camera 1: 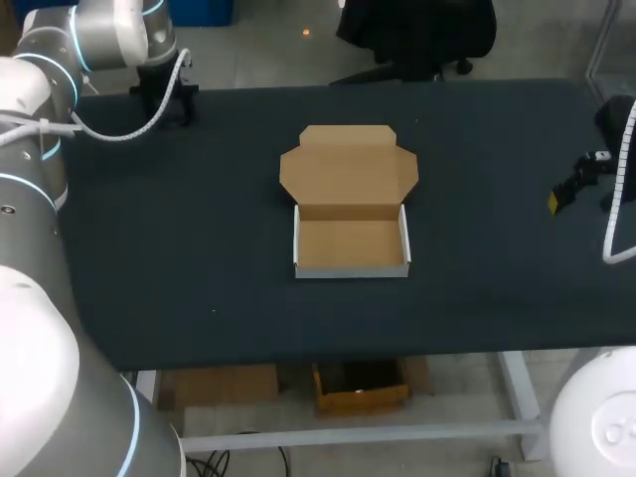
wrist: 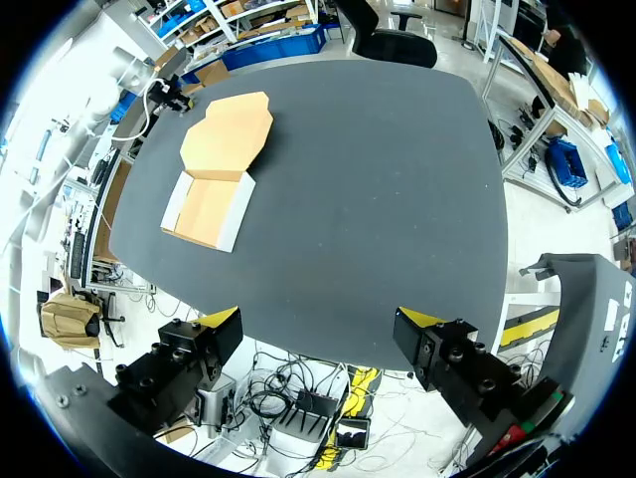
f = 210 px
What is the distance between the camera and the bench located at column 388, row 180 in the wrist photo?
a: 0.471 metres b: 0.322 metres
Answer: b
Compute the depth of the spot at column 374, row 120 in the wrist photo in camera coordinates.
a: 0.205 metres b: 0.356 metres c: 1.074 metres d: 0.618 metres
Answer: b
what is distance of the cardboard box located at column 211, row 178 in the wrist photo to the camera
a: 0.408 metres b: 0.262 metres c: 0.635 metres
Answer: a
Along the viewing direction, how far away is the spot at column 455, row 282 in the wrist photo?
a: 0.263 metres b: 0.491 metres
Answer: a
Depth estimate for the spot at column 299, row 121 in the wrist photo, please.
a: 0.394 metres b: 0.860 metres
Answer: a
